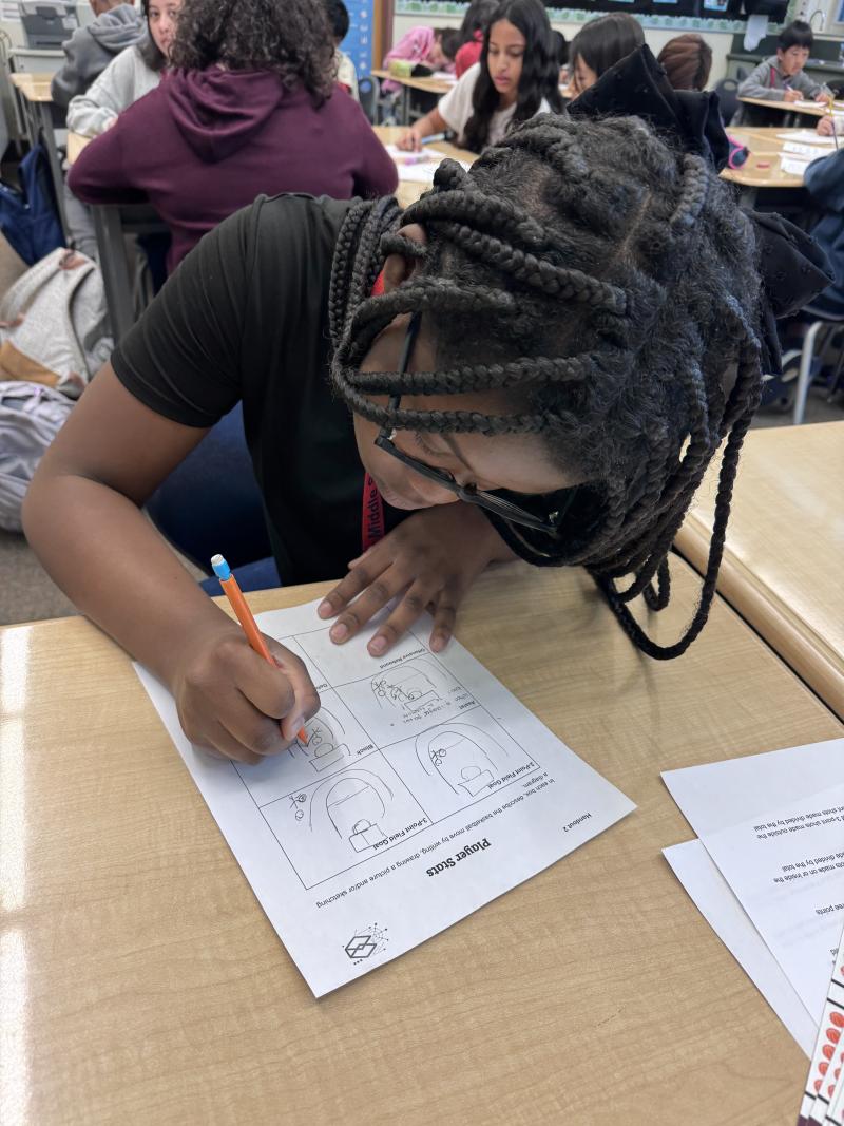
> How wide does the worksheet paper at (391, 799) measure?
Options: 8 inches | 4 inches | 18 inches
8 inches
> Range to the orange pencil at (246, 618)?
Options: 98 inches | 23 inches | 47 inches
23 inches
